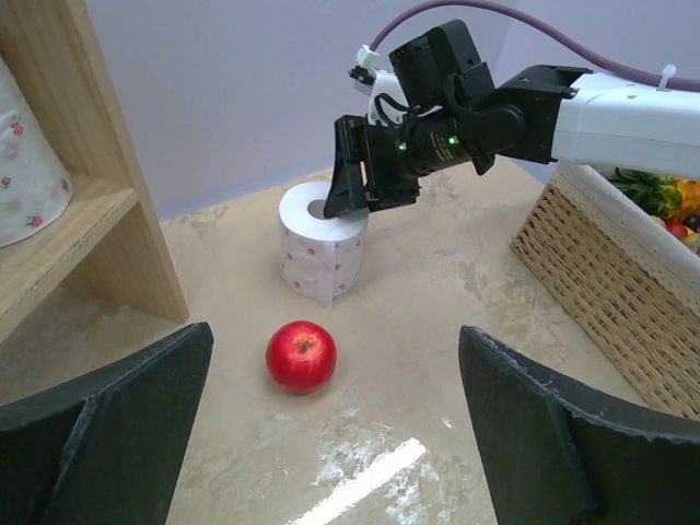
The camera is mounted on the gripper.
For the red apple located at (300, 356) versus the bare white roll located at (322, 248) in the camera frame, the vertical direction is down.
To line up with the gripper, the red apple should be shifted sideways, as seen in the image, to the right.
Increasing the gripper's distance from the bare white roll requires a lateral move to the right.
